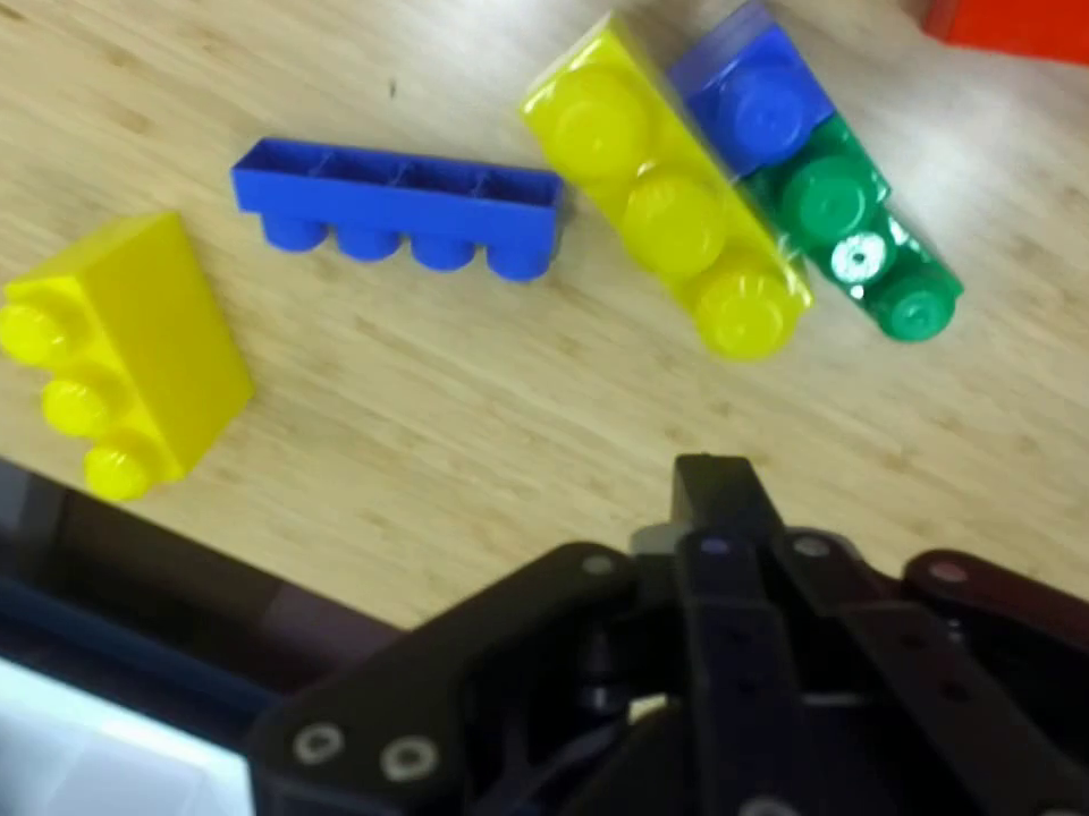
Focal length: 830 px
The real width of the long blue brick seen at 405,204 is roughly 43 mm.
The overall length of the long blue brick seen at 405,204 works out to 131 mm.
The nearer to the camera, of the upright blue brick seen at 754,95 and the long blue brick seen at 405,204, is the upright blue brick.
